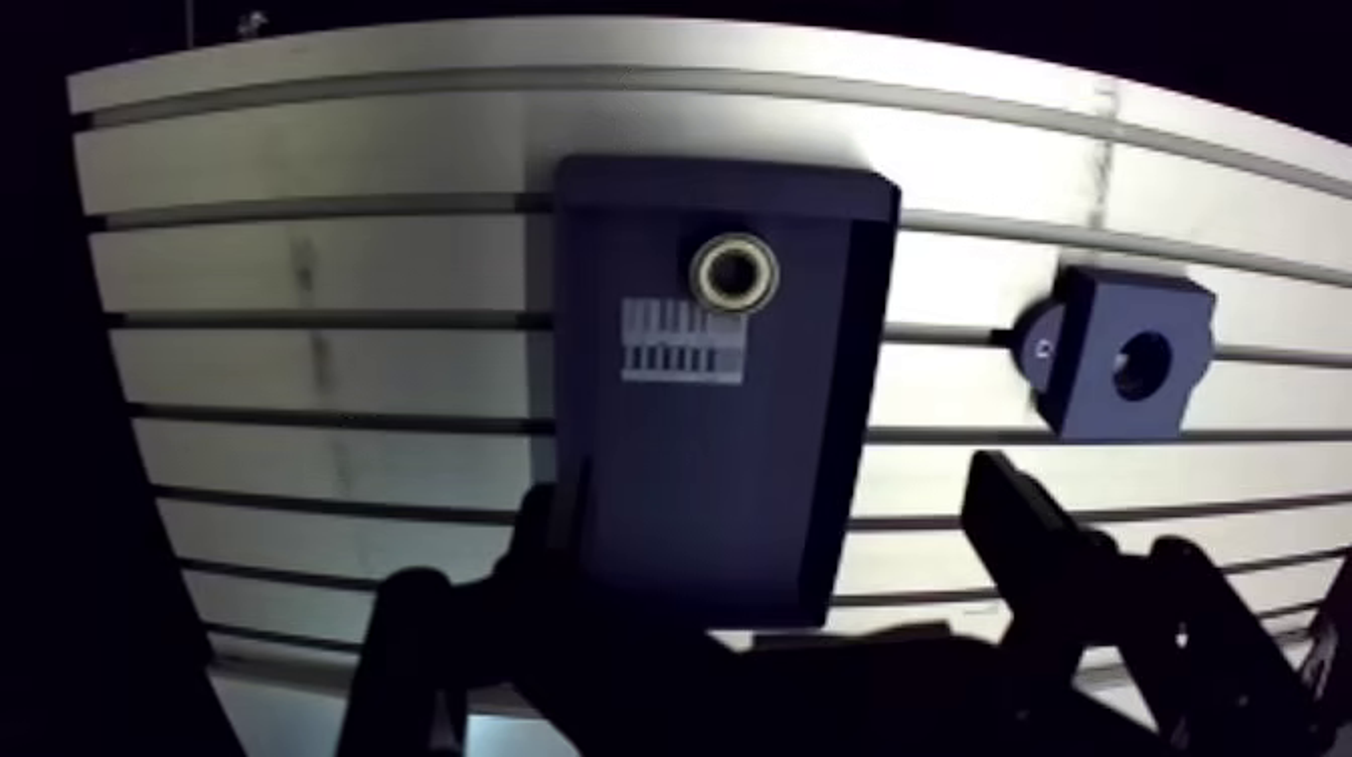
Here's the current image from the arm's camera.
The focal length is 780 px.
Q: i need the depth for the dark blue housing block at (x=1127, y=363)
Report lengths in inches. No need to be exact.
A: 13in
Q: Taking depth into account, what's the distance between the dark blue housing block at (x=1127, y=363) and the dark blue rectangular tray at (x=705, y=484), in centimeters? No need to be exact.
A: 21cm
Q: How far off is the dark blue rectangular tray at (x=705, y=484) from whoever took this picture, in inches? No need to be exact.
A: 14in
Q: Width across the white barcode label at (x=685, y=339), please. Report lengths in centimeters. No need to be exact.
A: 4cm
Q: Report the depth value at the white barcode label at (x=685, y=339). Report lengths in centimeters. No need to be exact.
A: 31cm
